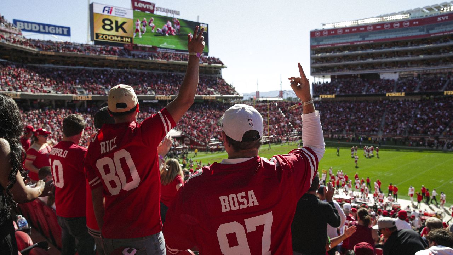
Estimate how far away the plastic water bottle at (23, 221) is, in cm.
505.9
